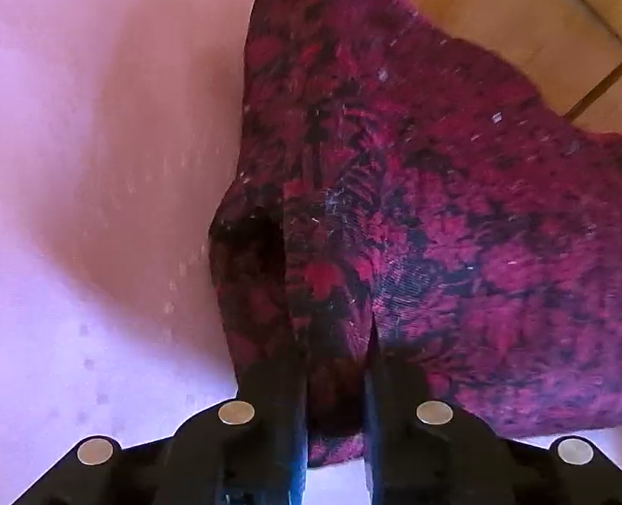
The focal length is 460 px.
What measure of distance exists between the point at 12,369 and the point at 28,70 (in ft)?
0.47

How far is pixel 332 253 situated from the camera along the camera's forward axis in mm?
116

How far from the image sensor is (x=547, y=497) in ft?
0.21

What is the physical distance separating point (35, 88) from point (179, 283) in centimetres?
11.7

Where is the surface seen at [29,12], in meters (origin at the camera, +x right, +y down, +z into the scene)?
(-0.161, -0.130, 0.194)

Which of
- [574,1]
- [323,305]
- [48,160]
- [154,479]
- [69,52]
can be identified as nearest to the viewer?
[154,479]

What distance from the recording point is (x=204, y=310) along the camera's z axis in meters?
0.17

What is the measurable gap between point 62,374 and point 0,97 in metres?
0.13

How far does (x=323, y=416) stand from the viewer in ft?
0.34

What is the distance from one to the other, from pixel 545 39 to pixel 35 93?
57.6cm

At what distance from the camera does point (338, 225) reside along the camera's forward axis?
0.393 feet

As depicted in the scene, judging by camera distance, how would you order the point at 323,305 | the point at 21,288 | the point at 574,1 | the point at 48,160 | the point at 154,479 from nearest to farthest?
the point at 154,479, the point at 323,305, the point at 21,288, the point at 48,160, the point at 574,1

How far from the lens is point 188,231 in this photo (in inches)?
7.26

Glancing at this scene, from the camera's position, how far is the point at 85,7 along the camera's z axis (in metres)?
0.22

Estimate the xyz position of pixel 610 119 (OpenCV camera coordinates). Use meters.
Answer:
(0.489, -0.209, 0.609)

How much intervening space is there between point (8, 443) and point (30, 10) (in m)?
0.22

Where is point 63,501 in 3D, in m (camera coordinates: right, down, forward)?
(-0.040, 0.041, 0.058)

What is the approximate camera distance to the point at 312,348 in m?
0.11

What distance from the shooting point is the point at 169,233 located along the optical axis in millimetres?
179

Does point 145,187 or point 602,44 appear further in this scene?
point 602,44

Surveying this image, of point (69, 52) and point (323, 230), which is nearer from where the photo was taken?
point (323, 230)

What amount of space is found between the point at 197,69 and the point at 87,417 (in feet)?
0.63
